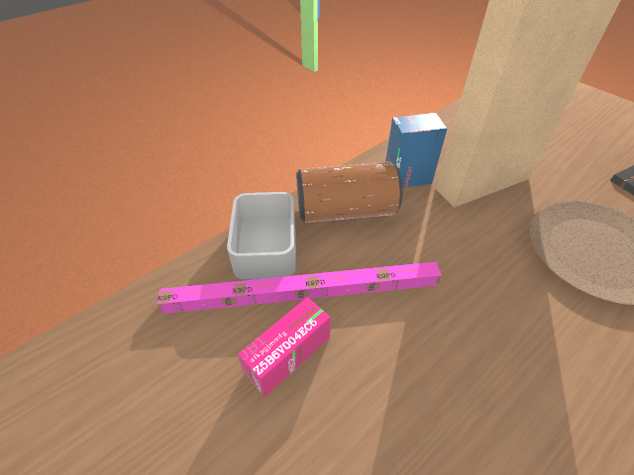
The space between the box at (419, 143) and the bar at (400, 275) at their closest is 143 mm.
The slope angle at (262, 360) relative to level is 0°.
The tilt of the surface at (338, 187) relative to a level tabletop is 36°.
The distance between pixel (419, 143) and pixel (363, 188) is 101 mm.
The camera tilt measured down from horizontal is 49°.
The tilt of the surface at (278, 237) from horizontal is 0°.
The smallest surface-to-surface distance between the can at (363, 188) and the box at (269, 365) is 118 mm.
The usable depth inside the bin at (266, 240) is 39 mm.
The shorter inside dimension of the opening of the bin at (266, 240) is 64 mm.
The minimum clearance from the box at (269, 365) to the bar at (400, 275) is 23 mm.
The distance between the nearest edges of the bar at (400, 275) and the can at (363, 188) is 77 mm.
